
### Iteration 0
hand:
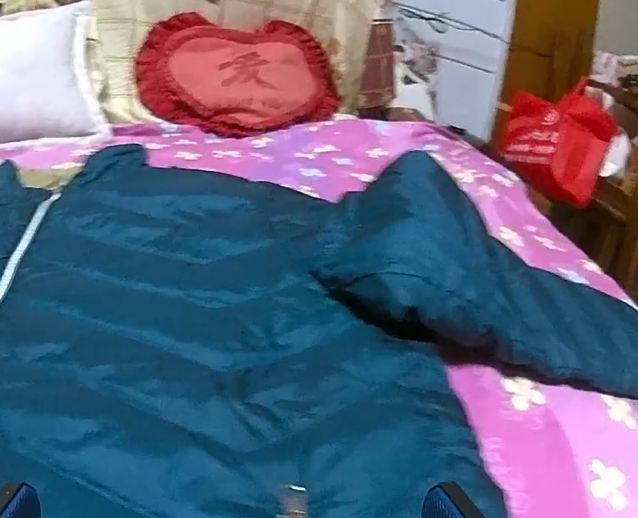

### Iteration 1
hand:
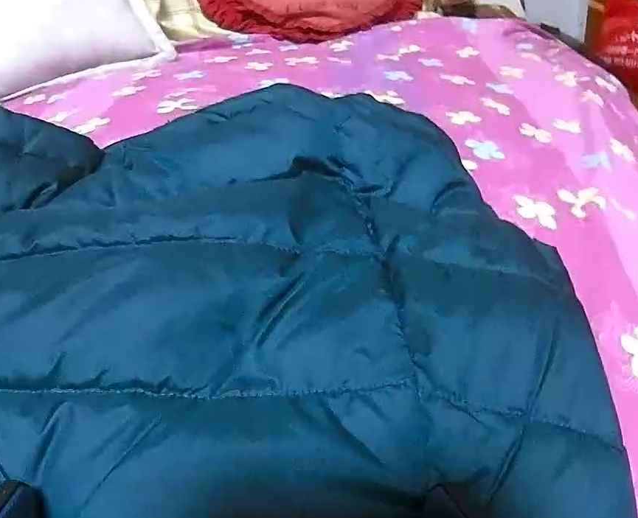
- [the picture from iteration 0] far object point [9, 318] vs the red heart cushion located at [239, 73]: The red heart cushion located at [239, 73]
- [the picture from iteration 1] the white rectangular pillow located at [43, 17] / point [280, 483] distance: 84.0 centimetres
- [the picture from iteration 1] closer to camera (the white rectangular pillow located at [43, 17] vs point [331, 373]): Point [331, 373]
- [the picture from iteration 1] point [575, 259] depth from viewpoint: 28.1 centimetres
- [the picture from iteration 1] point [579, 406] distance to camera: 12.0 centimetres
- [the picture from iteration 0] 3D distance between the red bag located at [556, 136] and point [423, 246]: 100.7 centimetres
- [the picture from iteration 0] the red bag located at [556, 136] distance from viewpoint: 106.0 centimetres
